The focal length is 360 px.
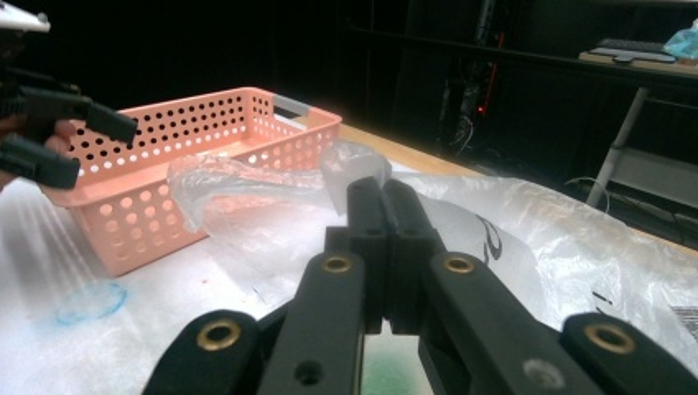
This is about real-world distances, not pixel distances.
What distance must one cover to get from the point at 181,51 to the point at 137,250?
90.1 centimetres

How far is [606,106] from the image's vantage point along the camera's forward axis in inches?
56.31

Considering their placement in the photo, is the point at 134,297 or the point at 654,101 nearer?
the point at 134,297

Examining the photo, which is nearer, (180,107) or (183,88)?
(180,107)

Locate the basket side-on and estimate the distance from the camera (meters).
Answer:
[134, 216], 0.294 meters

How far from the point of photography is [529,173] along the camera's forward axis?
1.761 meters

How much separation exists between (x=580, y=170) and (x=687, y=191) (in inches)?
14.41

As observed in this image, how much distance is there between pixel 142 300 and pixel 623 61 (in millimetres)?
1212

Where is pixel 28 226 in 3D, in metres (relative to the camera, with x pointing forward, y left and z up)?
(0.367, 0.330, -0.030)

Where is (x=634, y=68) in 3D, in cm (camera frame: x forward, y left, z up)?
(83.4, -67.2, 30.3)

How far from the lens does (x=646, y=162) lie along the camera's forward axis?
4.354 feet

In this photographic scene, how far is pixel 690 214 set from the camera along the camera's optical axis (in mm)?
1371

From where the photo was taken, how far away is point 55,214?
384 mm

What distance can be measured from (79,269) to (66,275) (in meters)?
0.011

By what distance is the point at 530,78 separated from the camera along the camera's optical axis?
1709 mm

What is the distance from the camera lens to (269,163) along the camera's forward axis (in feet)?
1.243

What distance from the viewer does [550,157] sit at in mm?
1686

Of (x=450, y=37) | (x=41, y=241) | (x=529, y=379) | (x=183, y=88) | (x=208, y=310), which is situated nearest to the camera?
(x=529, y=379)
